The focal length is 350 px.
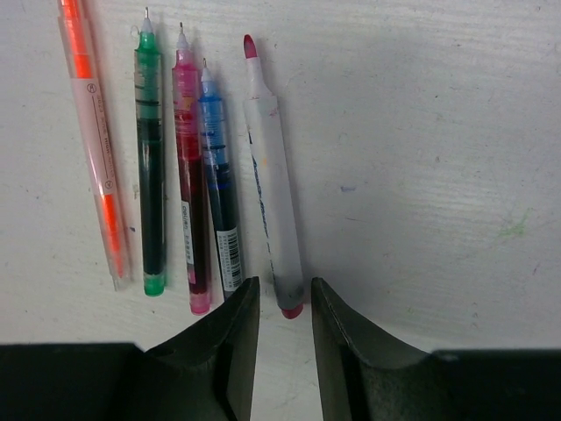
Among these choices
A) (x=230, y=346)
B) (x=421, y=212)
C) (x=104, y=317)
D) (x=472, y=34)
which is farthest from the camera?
(x=104, y=317)

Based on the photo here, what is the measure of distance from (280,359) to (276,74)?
133mm

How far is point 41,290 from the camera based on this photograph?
0.198 m

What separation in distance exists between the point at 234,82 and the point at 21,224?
14.3cm

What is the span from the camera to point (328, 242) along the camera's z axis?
0.143 metres

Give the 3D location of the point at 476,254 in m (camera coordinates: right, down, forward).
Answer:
(0.072, 0.015, 0.131)

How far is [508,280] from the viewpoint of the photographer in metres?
0.132

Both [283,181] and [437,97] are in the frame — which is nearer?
[437,97]

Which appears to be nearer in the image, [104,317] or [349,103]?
[349,103]

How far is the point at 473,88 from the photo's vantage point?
110mm

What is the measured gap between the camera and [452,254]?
0.133 metres

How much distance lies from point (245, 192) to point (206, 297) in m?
0.057

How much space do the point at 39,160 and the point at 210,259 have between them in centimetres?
9.5

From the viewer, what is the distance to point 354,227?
5.44 inches

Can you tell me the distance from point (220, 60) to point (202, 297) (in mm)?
103

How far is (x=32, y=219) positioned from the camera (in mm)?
178

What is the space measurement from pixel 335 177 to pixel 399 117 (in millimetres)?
31

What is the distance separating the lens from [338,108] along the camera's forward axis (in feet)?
0.401

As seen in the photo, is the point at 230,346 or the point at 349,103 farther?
the point at 349,103

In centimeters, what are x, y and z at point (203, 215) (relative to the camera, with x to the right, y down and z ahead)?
(-3.5, 0.0, 14.6)

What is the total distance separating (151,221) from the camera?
0.152m

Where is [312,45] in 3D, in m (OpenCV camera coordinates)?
(0.008, -0.058, 0.117)

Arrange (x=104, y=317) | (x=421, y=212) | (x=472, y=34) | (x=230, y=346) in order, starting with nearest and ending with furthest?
(x=230, y=346) → (x=472, y=34) → (x=421, y=212) → (x=104, y=317)
